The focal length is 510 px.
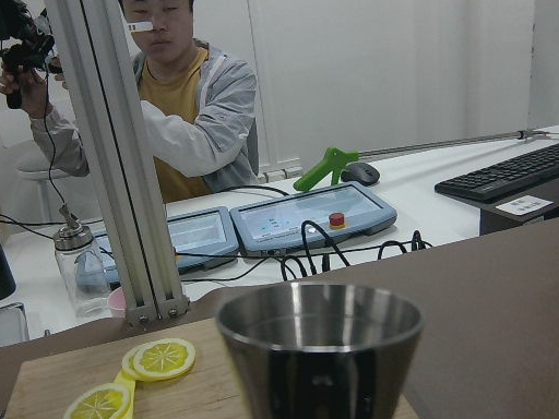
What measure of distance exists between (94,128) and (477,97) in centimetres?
215.3

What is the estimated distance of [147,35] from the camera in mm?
1225

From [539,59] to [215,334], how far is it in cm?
196.7

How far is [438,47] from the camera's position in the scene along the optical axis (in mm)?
2400

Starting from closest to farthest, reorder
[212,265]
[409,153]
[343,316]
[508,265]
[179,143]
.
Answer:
[343,316], [508,265], [212,265], [179,143], [409,153]

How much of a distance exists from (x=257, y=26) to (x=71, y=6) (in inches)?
80.07

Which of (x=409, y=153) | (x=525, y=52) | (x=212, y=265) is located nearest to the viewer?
(x=212, y=265)

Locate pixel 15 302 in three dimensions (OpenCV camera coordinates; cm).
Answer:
(-43.7, 15.5, 83.4)

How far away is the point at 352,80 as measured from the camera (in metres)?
2.567

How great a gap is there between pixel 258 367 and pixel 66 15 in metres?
0.425

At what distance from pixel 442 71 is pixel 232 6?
101.3cm

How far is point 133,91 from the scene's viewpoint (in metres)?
0.488

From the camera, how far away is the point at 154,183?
52.1cm

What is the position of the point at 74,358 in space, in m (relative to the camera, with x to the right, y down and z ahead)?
(-0.204, 0.149, 0.502)

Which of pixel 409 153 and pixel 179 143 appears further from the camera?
pixel 409 153

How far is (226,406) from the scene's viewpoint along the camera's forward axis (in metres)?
0.415

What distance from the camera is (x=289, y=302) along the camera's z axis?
17.4 centimetres

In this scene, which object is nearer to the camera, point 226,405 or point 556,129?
point 226,405

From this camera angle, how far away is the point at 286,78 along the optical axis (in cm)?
248.5

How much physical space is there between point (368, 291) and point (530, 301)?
430 mm

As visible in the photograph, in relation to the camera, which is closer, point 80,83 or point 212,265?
point 80,83

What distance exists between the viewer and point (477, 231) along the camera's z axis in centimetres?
90.7

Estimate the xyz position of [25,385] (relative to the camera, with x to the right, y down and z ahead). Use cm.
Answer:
(-23.9, 16.6, 47.2)
